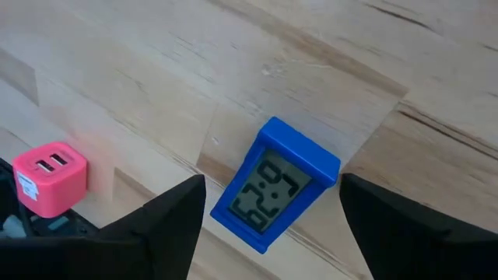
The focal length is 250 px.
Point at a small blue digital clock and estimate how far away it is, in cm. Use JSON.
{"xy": [275, 184], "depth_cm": 10.6}
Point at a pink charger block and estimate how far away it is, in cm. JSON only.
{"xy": [48, 177], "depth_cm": 16.3}
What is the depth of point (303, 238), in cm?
13.1
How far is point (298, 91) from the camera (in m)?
0.097
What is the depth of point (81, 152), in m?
0.180
